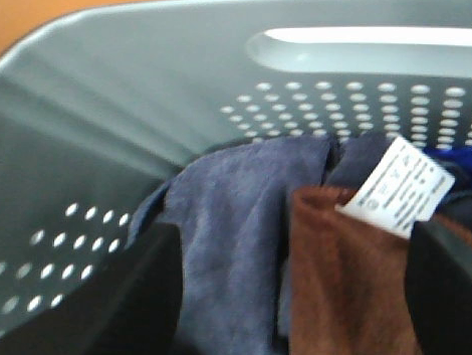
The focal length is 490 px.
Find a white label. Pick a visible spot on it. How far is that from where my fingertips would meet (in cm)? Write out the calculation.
Where the fingertips would meet: pixel (292, 258), depth ~ 12.1 cm
White label: pixel (395, 187), depth ~ 17.0 cm
Ahead = object depth - fingertip depth = 17.0 - 12.1 = 4.9 cm
Right of the fingertips ~ 3.5 cm
Down from the fingertips ~ -1.1 cm
Total distance = sqrt(ahead**2 + right**2 + down**2) = sqrt(4.9**2 + 3.5**2 + (-1.1)**2) = 6.1 cm
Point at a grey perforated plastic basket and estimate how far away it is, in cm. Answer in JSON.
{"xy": [125, 101], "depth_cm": 16.4}
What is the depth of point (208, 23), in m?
0.125
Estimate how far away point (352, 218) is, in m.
0.165
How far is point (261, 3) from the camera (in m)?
0.114
